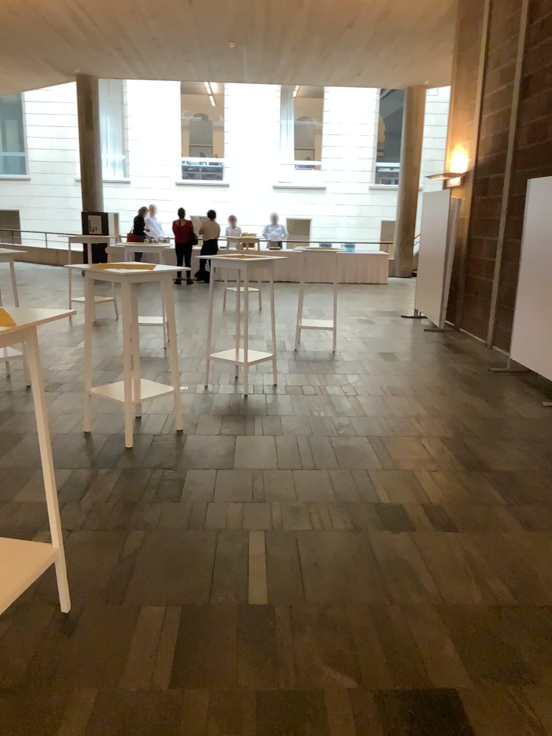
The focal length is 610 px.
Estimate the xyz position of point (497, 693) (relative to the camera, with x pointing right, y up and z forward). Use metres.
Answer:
(0.74, -1.09, 2.04)

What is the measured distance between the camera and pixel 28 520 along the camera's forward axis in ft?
10.2

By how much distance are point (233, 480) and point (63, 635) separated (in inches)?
59.0

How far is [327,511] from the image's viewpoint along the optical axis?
3270 mm

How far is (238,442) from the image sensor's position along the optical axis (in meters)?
4.21

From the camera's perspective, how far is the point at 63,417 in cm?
467

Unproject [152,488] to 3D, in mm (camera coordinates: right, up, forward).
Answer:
(-713, -702, 3496)

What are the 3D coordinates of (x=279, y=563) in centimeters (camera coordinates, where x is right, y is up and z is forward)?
(1, -89, 276)

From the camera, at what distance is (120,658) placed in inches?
84.6

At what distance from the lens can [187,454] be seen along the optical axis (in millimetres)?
3994

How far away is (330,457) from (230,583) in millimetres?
1545

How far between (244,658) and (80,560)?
3.22 feet

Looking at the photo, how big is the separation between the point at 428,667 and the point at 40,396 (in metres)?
1.65

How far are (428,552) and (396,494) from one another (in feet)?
2.03

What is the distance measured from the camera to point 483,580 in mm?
2678

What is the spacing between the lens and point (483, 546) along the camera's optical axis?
296cm

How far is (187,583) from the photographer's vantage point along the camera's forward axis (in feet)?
8.53
